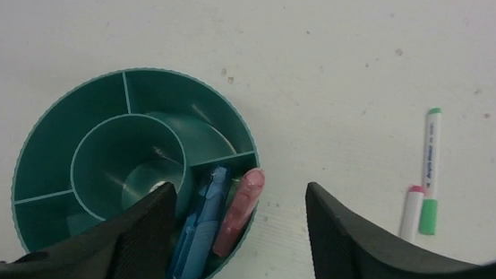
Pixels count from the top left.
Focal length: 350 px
Q1. Which way along the image's horizontal axis does the teal container at (x=55, y=126) need to go to meet the pink clip at (x=240, y=210)? Reply with left or right.
A1. Right.

Q2. In the frame, is the blue clip at (x=199, y=225) left or right of the gripper jaws?
A2. Left.

Q3. In screen terms, is the pink clip at (x=240, y=210) up or down from the teal container at (x=55, y=126)?
A3. Down.

Q4. Should the teal container at (x=55, y=126) go down or up in the frame in order to reach the blue clip at (x=199, y=225)?
A4. Down.

